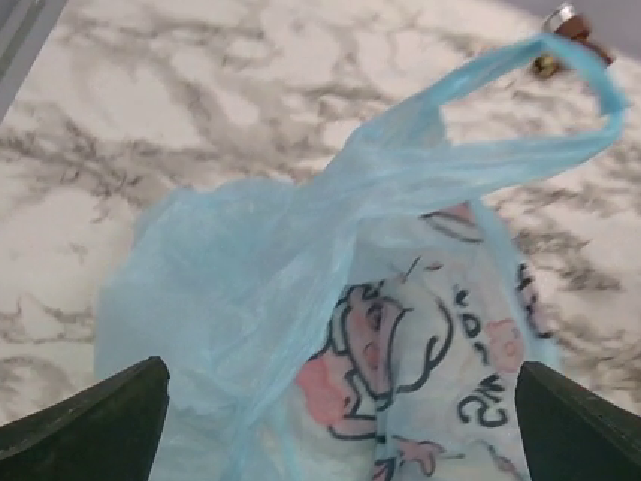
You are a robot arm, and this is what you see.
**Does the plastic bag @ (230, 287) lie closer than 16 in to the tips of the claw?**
yep

